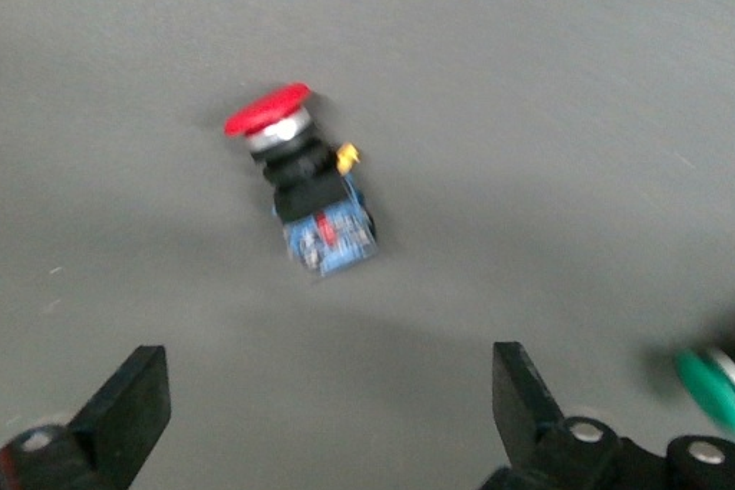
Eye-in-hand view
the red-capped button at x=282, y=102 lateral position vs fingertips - 0.9 inches to the left
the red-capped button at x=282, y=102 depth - 8.7 inches
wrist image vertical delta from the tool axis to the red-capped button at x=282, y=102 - 3.3 inches up
